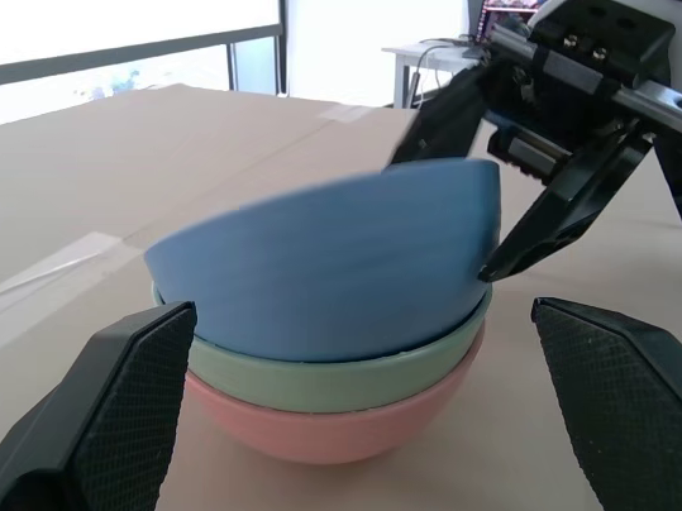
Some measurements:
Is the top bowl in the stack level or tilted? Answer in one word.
Tilted
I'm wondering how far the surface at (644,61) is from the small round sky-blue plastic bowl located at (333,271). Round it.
12 cm.
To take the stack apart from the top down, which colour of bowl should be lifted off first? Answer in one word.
Blue
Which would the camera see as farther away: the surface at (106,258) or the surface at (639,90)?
The surface at (106,258).
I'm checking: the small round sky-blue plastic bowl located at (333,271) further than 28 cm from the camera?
No.
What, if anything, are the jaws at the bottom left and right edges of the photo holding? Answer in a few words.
Nothing, they are open
